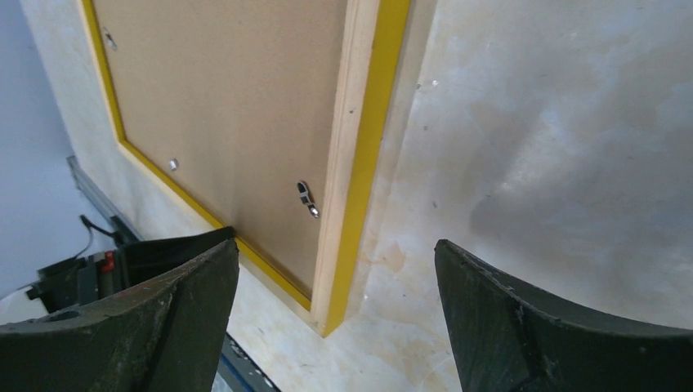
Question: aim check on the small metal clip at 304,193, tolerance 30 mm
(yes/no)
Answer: no

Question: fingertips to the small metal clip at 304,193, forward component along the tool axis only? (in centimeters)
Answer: about 6.0 cm

